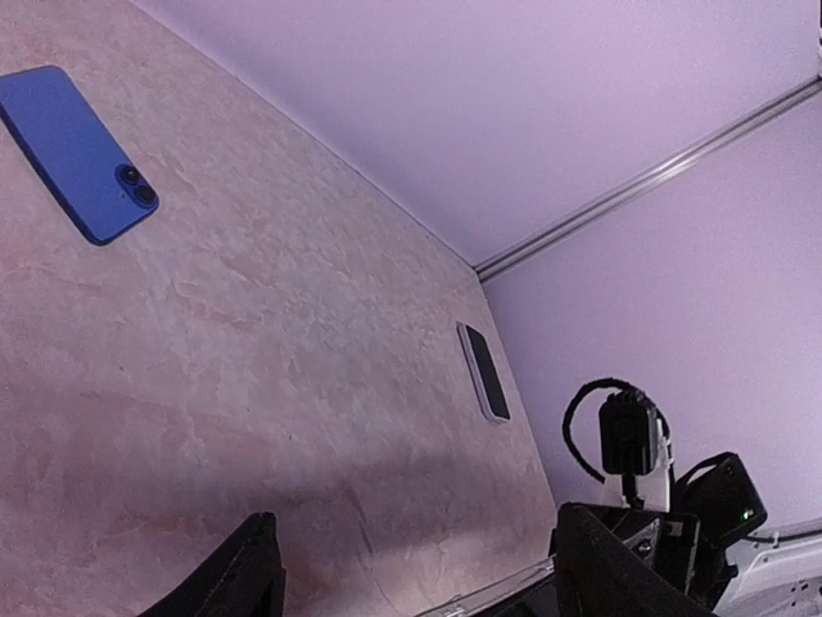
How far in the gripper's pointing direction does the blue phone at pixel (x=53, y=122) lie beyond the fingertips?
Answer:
About 18.3cm
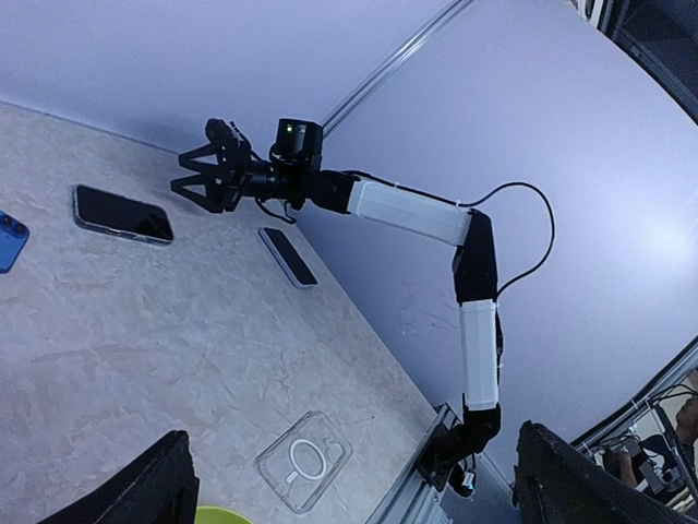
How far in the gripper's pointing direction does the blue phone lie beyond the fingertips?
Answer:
About 20.0cm
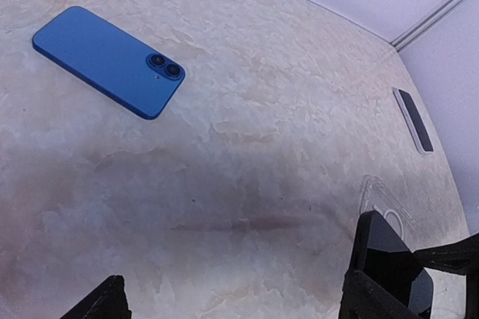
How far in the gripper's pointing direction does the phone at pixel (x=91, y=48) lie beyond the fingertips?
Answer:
About 18.5cm
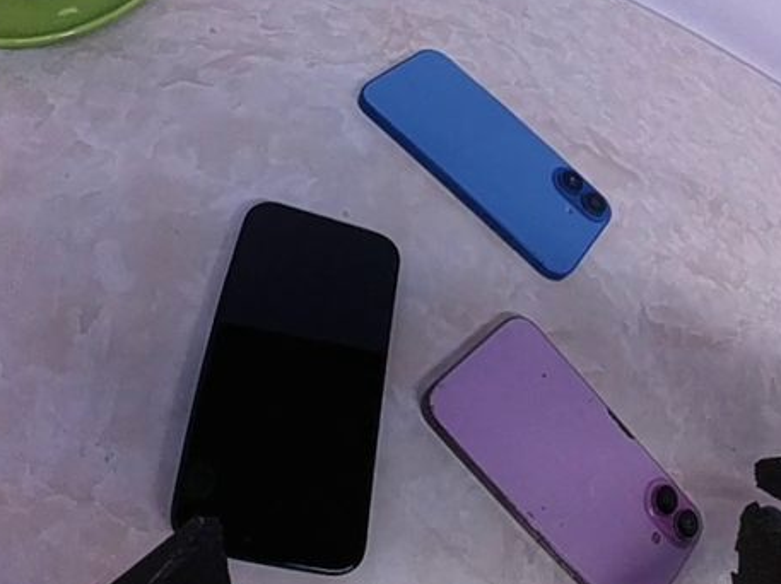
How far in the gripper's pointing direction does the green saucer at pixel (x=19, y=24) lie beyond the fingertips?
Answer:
About 20.3cm
